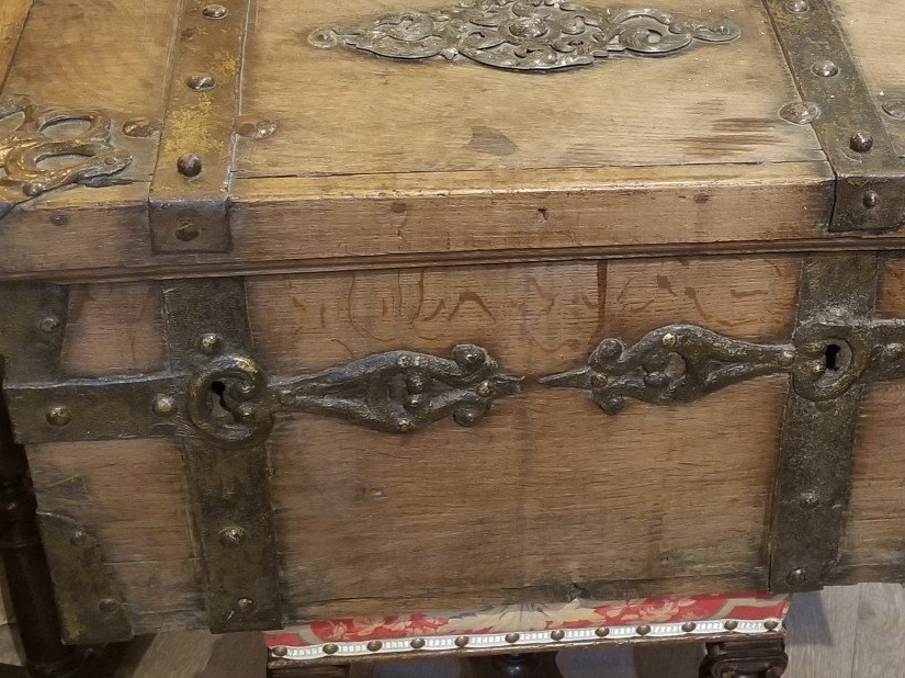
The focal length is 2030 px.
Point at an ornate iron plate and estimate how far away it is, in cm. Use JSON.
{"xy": [522, 34], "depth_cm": 134.7}
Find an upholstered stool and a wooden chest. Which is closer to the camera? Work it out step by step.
Upholstered stool: pixel (549, 632), depth ~ 139.9 cm
Wooden chest: pixel (496, 252), depth ~ 122.2 cm
Comparison: 122.2 < 139.9
Closer: wooden chest
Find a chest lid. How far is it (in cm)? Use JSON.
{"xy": [487, 95], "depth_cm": 129.2}
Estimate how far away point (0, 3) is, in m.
1.370
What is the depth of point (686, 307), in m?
1.262
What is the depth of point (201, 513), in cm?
128.8
